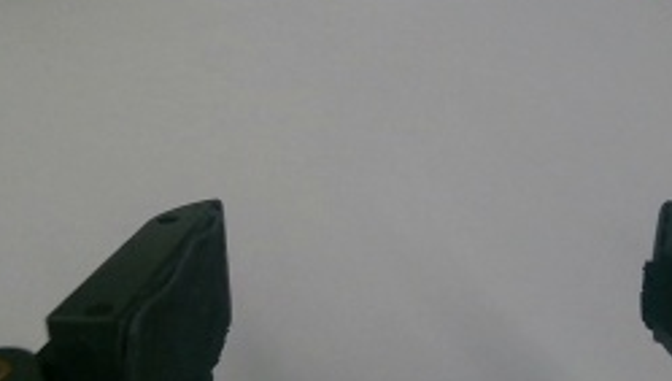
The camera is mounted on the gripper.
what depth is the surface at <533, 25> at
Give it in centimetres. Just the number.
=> 30.6
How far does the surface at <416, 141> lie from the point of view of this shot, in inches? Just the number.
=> 8.7
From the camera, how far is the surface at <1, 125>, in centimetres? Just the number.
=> 18.7
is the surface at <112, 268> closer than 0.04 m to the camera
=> nope
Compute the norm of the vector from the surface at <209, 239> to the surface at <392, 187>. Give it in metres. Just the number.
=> 0.119
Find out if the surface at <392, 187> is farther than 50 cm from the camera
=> nope
